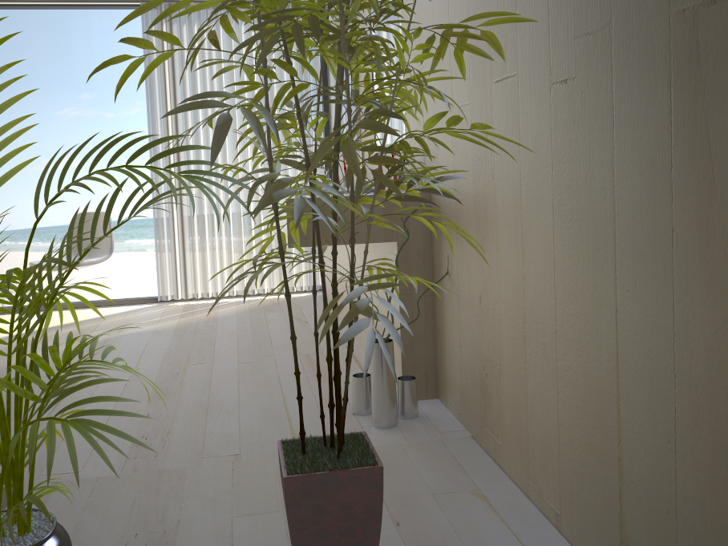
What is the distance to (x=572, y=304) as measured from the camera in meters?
1.55

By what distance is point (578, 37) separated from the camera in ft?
4.66

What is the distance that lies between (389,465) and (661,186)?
124cm

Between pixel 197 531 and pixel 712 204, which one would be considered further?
pixel 197 531

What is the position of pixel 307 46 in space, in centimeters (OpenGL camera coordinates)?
(-12, 49, -149)

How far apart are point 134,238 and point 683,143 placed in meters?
14.7

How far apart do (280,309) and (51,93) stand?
38.1 feet

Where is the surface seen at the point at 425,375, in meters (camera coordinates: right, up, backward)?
(0.23, -0.38, -2.68)

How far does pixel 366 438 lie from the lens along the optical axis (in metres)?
1.61

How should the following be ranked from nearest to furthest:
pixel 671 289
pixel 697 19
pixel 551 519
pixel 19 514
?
1. pixel 697 19
2. pixel 671 289
3. pixel 19 514
4. pixel 551 519

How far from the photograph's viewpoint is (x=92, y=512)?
1902 millimetres

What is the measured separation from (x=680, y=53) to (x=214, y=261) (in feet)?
13.5

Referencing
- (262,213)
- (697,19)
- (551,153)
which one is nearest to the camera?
(697,19)

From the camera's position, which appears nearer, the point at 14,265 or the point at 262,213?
the point at 262,213

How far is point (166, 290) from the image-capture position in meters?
4.88

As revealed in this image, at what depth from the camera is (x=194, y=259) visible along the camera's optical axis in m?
4.90

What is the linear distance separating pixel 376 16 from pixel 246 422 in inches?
63.5

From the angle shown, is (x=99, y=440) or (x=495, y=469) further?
(x=99, y=440)

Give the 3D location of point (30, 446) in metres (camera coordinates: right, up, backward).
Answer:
(-0.55, -0.28, -1.19)

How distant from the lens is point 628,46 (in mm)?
1248

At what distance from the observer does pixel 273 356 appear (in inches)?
135

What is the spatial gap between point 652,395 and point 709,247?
0.32 meters

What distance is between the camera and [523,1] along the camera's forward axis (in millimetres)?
1664
